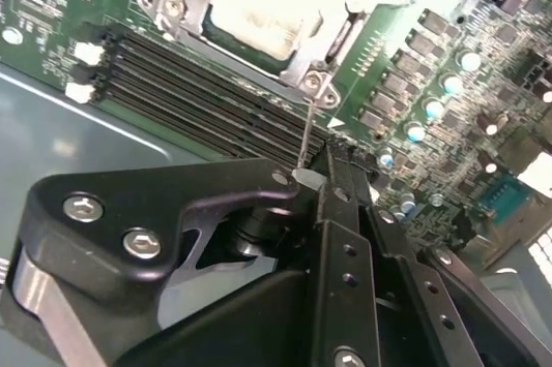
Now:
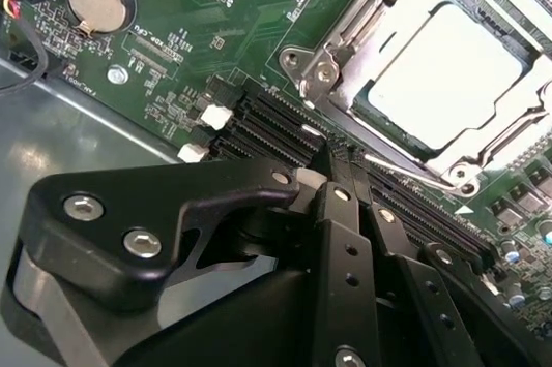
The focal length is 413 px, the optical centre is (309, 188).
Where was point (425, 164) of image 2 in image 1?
[281, 78]
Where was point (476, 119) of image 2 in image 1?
[307, 26]
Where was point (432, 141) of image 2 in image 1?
[276, 53]
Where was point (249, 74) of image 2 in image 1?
[117, 19]
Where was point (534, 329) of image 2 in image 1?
[443, 242]
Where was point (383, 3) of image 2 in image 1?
out of view
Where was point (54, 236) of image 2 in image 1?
on the gripper
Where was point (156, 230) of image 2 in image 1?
on the gripper
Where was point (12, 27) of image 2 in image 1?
out of view
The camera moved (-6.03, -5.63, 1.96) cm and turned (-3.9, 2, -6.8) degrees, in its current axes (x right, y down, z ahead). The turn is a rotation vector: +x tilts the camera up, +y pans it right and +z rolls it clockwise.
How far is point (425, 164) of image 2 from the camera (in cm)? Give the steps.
Same point in image 1: (281, 78)
Lens distortion: small
Without the rotation = (281, 78) rotated by (3.9, -2, 6.8) degrees = (281, 44)
Disparity in x = 281 - 425 = -144 px
Pixels from centre = 281 - 309 = -28 px
Depth = (focal length * move right - pixels from centre * move ahead) / disparity = (413 * (-6.03) - (-28) * 1.96) / (-144) = (-2490.39 - (-54.88)) / (-144) = -2435.51 / (-144) = 16.9 cm
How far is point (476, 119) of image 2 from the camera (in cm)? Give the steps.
Same point in image 1: (307, 26)
Lens distortion: small
Without the rotation = (307, 26) rotated by (3.9, -2, 6.8) degrees = (314, -7)
Disparity in x = 314 - 476 = -162 px
Pixels from centre = 314 - 309 = 5 px
Depth = (focal length * move right - pixels from centre * move ahead) / disparity = (413 * (-6.03) - 5 * 1.96) / (-162) = (-2490.39 - 9.8) / (-162) = -2500.19 / (-162) = 15.4 cm
